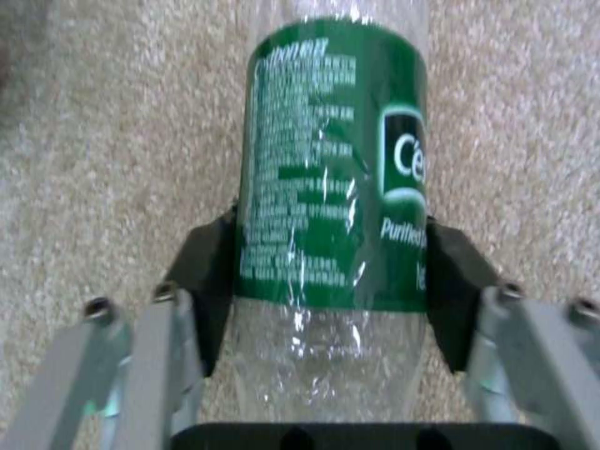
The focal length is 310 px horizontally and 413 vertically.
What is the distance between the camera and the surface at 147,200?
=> Approximately 4.8 inches.
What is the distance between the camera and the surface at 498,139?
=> Approximately 5.3 inches.
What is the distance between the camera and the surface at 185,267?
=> Approximately 3.4 inches.
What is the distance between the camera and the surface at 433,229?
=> Approximately 4.0 inches.
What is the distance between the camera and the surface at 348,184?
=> Approximately 3.2 inches.
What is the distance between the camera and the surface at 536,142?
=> Approximately 5.4 inches.
